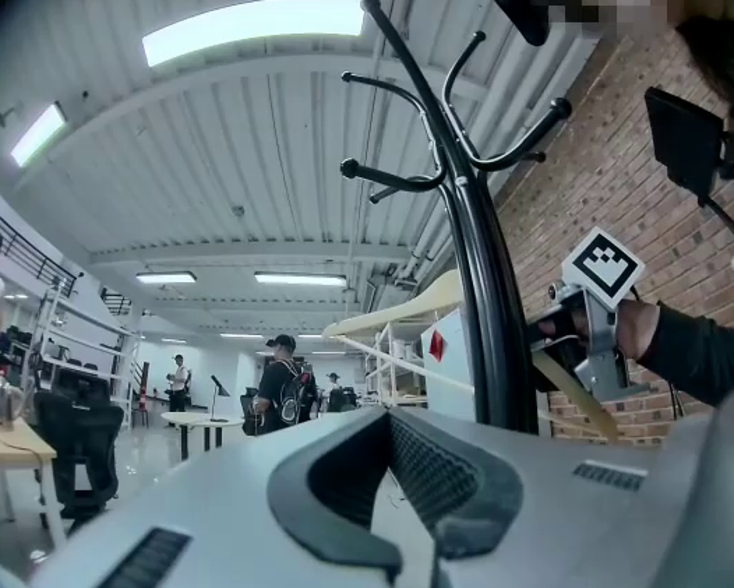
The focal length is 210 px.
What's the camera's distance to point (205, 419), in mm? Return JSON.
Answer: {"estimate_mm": 1803}
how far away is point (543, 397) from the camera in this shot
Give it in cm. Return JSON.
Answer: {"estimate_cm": 84.0}
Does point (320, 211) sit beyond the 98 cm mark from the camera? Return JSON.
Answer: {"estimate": true}
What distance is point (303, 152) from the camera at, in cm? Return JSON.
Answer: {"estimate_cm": 159.5}
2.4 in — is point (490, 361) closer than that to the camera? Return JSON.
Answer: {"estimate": false}
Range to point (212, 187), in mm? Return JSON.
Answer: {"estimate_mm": 1775}
